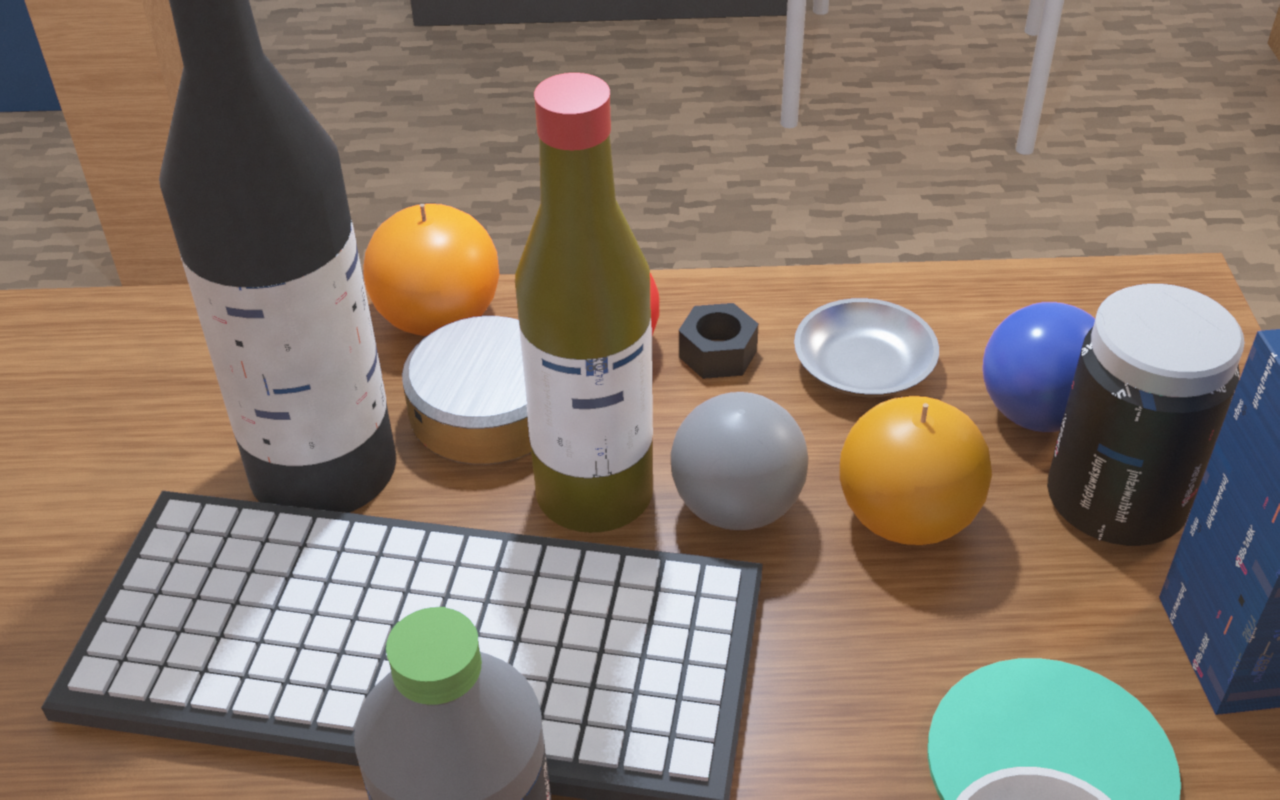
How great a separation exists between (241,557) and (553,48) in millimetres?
2007

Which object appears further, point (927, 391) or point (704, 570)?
point (927, 391)

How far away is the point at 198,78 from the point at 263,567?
23.1 centimetres

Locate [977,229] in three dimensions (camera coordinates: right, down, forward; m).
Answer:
(0.506, -0.255, 2.162)

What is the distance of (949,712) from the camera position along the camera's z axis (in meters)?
0.628

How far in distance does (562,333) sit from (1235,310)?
425 mm

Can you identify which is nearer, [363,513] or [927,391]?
[363,513]

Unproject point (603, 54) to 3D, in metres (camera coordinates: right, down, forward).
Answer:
(-0.064, -0.609, 2.545)

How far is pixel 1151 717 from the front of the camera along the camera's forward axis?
62.5cm

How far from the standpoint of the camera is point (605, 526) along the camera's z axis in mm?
709

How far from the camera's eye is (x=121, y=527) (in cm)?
71.9

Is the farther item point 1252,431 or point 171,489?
point 171,489

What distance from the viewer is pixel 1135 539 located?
0.689m

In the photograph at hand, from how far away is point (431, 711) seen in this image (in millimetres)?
474

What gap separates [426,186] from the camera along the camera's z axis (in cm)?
226.5

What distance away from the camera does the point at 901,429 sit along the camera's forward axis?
2.192 feet

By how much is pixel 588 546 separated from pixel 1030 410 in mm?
232

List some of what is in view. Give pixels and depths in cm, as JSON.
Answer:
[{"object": "jar", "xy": [1144, 413], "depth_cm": 63.5}]
